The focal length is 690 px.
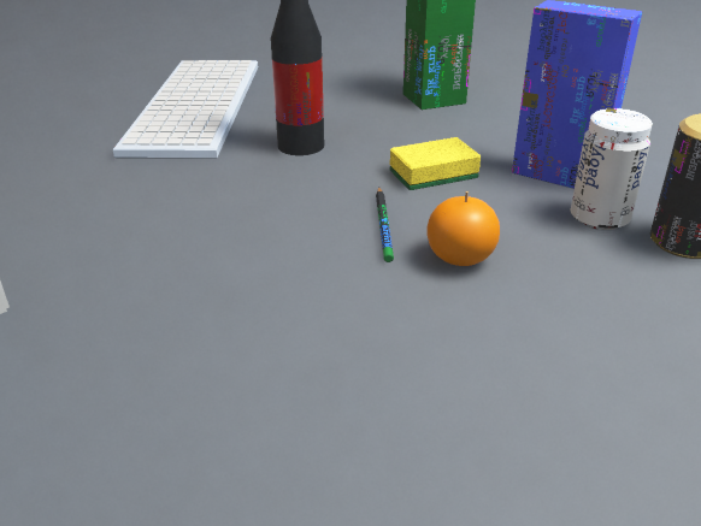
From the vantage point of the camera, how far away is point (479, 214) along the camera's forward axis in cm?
61.2

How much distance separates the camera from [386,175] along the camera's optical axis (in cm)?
80.8

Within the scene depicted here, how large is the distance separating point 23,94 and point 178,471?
0.82 meters

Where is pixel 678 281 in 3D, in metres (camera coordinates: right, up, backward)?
(0.296, -0.016, -0.625)

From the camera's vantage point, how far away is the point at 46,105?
101.1 cm

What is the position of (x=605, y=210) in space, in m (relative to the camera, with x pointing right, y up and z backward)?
(0.251, 0.052, -0.681)

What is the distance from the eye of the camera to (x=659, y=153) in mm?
852

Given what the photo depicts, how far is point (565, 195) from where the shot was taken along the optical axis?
762mm

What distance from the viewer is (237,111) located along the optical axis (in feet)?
3.20

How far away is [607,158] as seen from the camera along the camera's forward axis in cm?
65.4

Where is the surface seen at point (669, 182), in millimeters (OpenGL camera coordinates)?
(295, 75, -640)

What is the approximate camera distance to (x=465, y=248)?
2.006 feet

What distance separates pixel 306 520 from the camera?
16.40 inches
